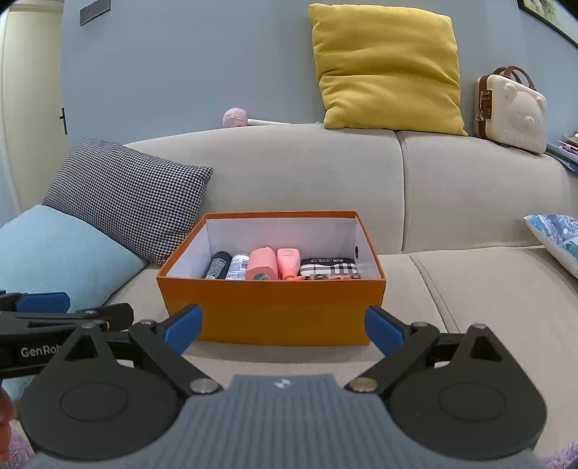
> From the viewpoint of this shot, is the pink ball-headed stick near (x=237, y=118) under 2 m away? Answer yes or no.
Yes
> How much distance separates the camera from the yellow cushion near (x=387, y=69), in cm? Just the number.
51.6
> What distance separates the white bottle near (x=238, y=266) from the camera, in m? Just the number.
0.507
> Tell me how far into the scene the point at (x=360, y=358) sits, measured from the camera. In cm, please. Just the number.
34.1
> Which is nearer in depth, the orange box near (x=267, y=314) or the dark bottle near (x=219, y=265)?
orange box
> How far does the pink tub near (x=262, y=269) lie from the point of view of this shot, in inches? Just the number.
18.0
